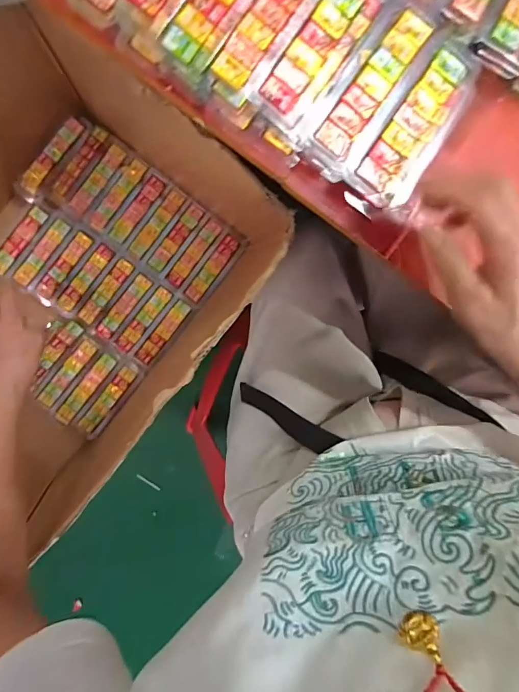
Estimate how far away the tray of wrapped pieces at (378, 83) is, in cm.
32.1
